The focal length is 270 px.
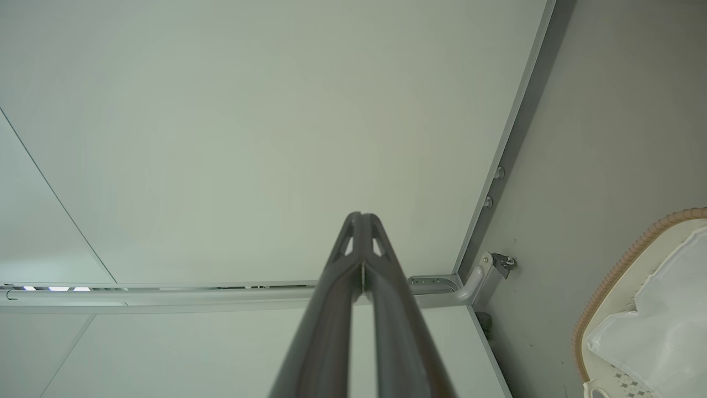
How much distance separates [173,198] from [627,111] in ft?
3.06

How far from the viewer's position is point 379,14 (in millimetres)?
491

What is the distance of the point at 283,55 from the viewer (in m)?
0.52

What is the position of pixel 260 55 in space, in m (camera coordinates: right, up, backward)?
(-0.178, 0.276, -0.515)

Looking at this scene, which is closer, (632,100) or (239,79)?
(632,100)

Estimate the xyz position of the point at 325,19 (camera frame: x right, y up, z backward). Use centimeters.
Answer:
(-5.1, 32.9, -49.1)

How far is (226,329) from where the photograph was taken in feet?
2.32

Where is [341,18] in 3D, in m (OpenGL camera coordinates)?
(-0.022, 0.331, -0.492)

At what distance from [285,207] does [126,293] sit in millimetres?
556

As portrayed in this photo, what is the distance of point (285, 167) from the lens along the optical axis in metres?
0.65

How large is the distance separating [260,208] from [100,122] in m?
0.38

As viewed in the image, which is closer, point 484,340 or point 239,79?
point 239,79

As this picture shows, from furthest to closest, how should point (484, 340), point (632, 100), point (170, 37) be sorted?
1. point (484, 340)
2. point (170, 37)
3. point (632, 100)

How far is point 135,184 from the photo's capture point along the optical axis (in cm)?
63.3

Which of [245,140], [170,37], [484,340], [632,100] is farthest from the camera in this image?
[484,340]

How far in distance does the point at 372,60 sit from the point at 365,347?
677mm

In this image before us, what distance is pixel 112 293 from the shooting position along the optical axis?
76.1 centimetres

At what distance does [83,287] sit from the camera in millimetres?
804

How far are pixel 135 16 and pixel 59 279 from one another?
0.83 meters

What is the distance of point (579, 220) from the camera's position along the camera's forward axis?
0.51 metres

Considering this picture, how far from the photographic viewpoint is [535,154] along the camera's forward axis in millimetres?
629

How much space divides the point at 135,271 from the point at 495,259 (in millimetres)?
1027

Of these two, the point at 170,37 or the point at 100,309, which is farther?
the point at 100,309
